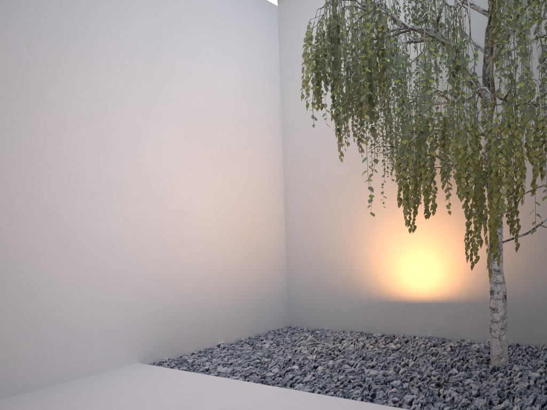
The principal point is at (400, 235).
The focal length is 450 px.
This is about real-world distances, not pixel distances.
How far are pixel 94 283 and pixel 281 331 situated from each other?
172 cm

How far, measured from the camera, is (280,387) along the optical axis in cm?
250

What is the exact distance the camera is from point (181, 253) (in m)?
3.55

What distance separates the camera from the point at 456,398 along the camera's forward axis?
2.26 metres

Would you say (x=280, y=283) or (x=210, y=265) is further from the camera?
(x=280, y=283)

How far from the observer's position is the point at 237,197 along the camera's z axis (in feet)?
13.2

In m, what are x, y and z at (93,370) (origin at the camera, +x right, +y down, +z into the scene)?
(-2.02, 0.89, 2.98)

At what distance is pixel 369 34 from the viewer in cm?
207

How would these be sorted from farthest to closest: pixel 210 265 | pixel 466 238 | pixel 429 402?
pixel 210 265 → pixel 429 402 → pixel 466 238

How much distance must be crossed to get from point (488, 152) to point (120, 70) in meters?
2.85

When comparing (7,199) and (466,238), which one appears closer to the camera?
(466,238)

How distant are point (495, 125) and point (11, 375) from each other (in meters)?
3.02

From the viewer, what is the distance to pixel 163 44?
3.47 meters

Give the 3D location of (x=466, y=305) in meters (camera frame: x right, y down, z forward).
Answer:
(0.53, 0.55, 3.51)

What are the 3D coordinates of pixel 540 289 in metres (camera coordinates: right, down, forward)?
(1.02, 0.39, 3.22)

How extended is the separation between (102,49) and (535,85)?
118 inches

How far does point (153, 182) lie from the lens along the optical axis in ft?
11.0

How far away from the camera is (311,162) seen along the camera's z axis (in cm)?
432

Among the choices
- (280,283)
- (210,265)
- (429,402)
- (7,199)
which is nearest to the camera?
(429,402)

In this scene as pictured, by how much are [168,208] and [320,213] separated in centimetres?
131

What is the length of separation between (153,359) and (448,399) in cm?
232

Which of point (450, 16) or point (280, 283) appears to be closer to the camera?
point (450, 16)

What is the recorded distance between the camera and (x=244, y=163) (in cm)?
410
